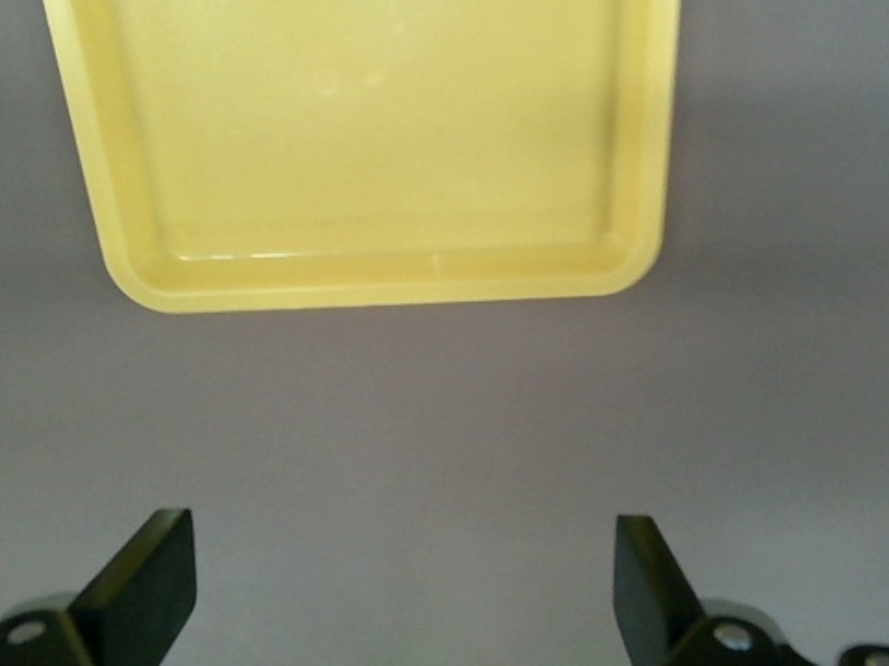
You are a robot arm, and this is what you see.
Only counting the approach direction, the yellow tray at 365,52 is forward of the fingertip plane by 0.268 metres.
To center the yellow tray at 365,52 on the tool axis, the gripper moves 0.040 metres left and 0.153 metres up.
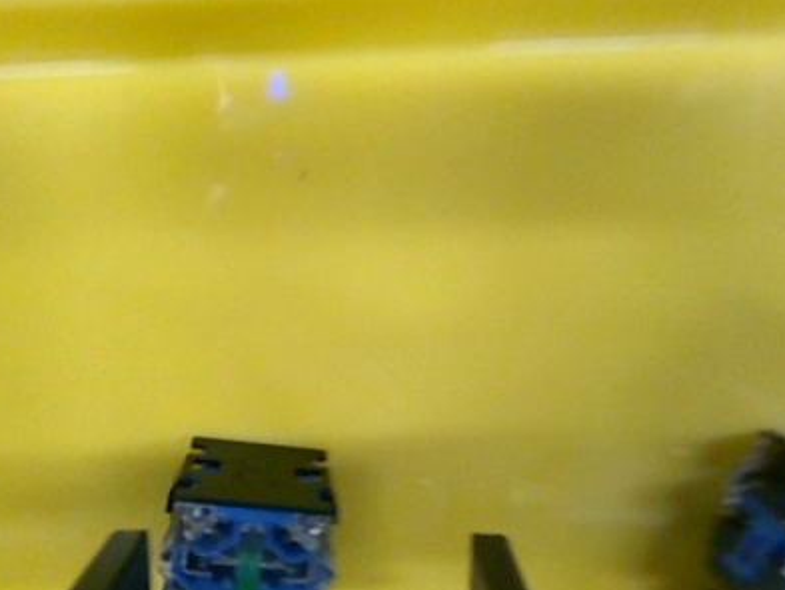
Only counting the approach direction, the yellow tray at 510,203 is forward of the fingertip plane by 0.021 metres.
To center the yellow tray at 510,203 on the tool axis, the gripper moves 0.044 metres right and 0.077 metres up.
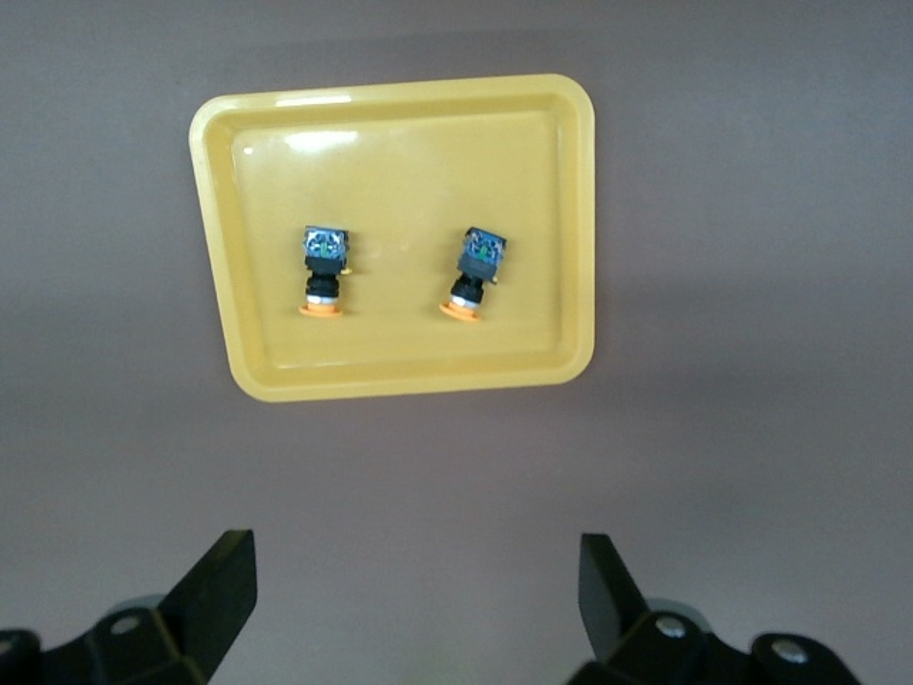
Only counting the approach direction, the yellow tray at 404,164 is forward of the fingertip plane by 0.347 metres.
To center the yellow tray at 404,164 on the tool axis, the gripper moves 0.035 metres left and 0.180 metres up.
